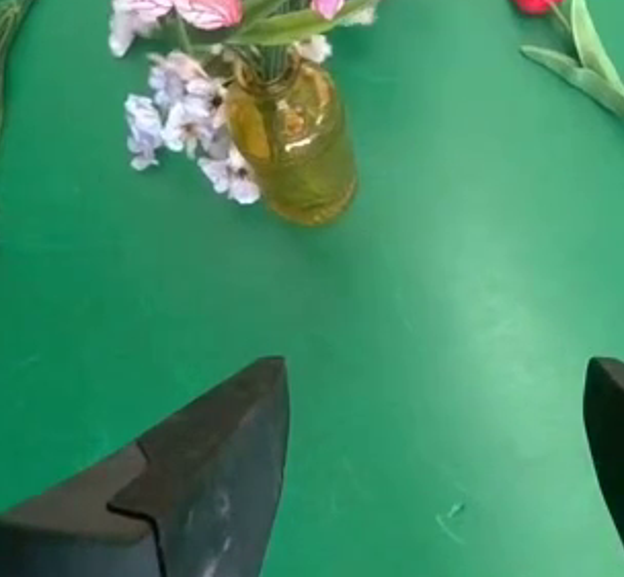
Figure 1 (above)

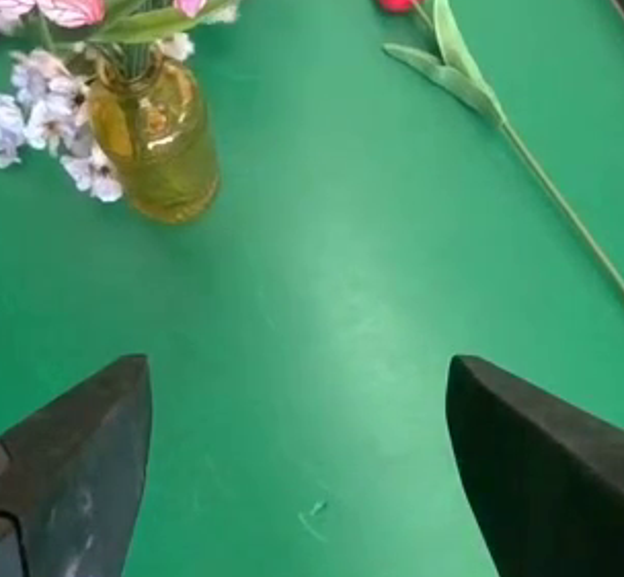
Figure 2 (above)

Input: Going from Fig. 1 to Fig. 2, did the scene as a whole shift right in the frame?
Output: no
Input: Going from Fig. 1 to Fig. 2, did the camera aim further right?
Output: yes
